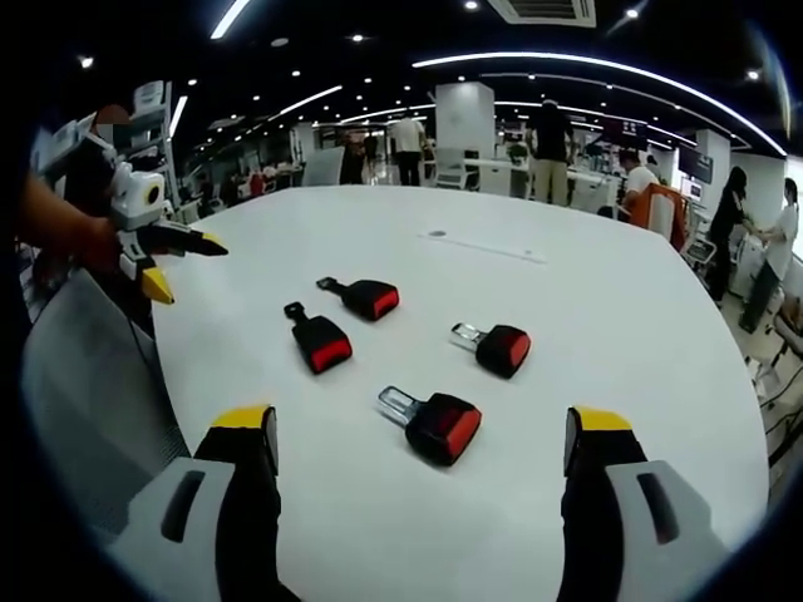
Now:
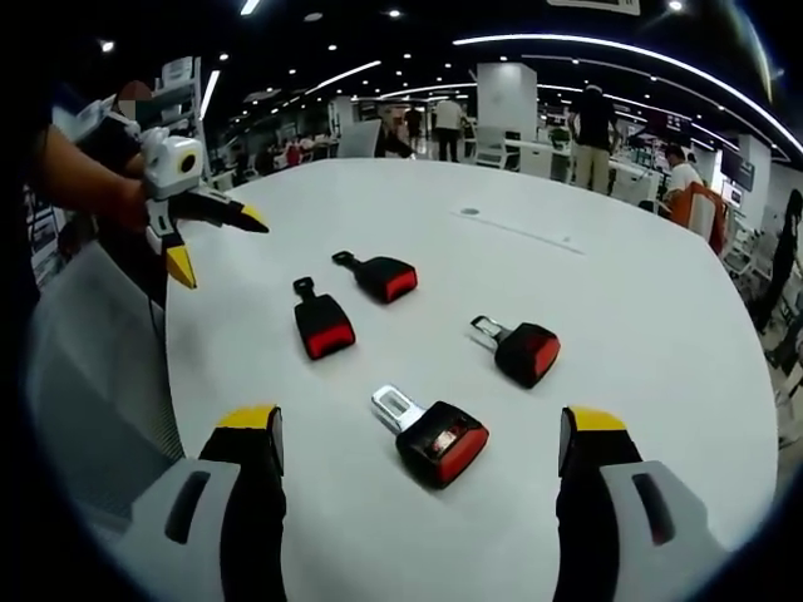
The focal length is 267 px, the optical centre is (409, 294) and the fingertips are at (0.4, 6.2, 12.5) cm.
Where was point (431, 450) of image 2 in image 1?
[437, 432]
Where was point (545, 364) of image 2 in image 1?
[519, 357]
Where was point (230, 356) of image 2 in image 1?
[233, 377]
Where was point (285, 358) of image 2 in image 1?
[288, 374]
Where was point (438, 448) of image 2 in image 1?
[443, 430]
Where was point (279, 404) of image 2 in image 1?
[273, 405]
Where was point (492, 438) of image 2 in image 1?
[484, 418]
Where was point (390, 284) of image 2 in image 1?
[377, 303]
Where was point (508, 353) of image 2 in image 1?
[487, 351]
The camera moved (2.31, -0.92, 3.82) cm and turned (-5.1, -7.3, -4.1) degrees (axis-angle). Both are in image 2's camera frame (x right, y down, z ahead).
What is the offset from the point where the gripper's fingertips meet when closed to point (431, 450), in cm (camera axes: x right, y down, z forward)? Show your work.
In image 1: (437, 432)
Lens distortion: too large to triangulate
Depth by eye ≈ 14.2 cm
Right of the camera ≈ 1.3 cm
Down from the camera ≈ 9.5 cm
From the fingertips = (right, down, depth) - fingertips = (1.3, 9.5, 14.2) - (0.4, 6.2, 12.5) = (0.9, 3.3, 1.7) cm
Between the fingers? no
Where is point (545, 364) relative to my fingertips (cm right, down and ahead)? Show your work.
In image 1: (519, 357)
Lens distortion: too large to triangulate
Depth by eye ≈ 19.8 cm
Right of the camera ≈ 11.4 cm
Down from the camera ≈ 5.9 cm
From the fingertips = (right, down, depth) - fingertips = (11.4, 5.9, 19.8) - (0.4, 6.2, 12.5) = (11.0, -0.3, 7.3) cm
Between the fingers? no
